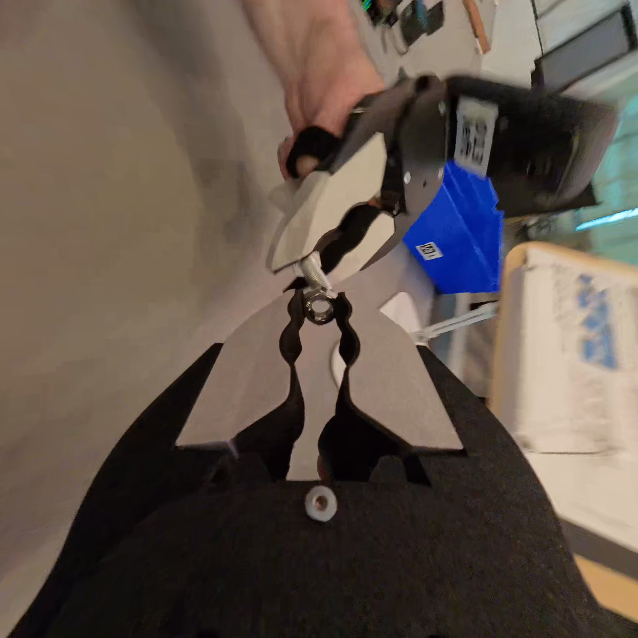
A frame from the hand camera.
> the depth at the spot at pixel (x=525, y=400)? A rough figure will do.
9 in.
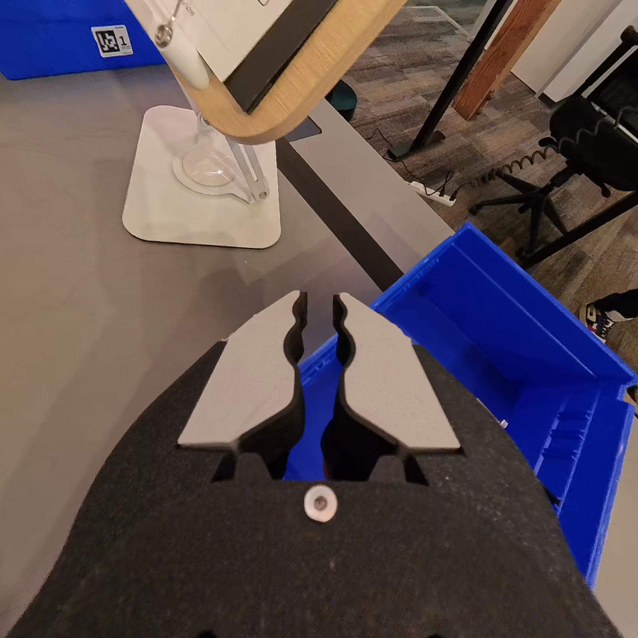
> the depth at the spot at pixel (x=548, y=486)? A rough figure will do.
9 in.
